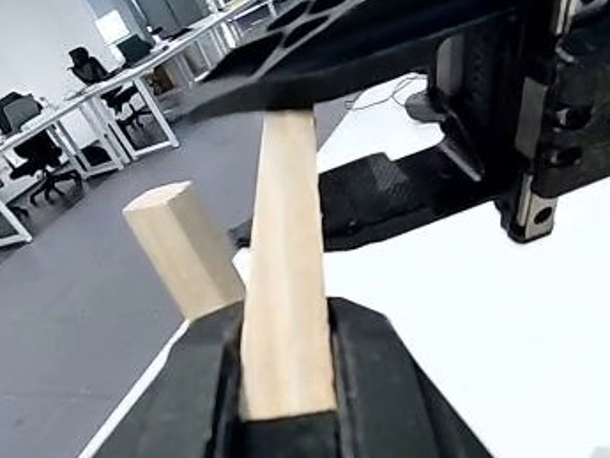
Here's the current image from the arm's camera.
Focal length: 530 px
Q: Estimate depth: pixel column 414, row 48. (Unit: inches) Digits only.
A: 5.4
Q: Can you tell how far the bar located at column 282, row 229 is from the camera in inches? Digits only.
A: 3.7
Q: Tell me the distance from the camera to pixel column 549, row 218. (Unit: inches) Digits only.
A: 6.7
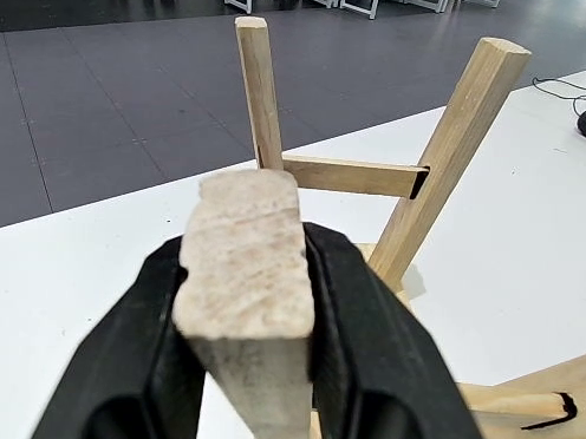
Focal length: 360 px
Q: Estimate depth: pixel column 51, row 229. (Unit: inches) Digits only.
A: 14.8
Q: Can you tell how far pixel column 162, row 292 is from the camera in inches? Digits only.
A: 2.5
Q: Tell me the distance from the camera to the pale end grain located at column 241, row 274. (Unit: inches) Digits only.
A: 2.5
